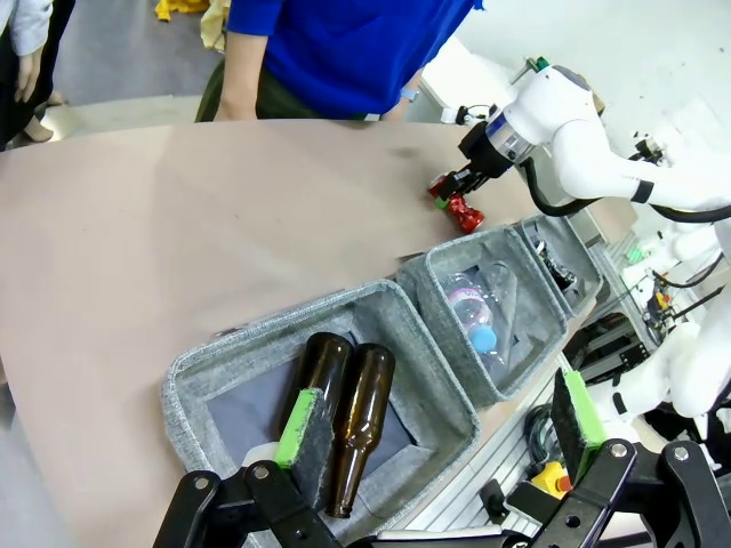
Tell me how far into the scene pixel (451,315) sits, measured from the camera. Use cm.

49.4 centimetres

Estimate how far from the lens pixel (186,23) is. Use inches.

79.1 inches

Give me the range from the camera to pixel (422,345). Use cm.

47.2 centimetres

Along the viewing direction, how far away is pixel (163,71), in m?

1.736 metres

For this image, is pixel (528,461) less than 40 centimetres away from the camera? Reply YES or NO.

NO

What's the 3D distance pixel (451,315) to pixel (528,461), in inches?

20.8 inches

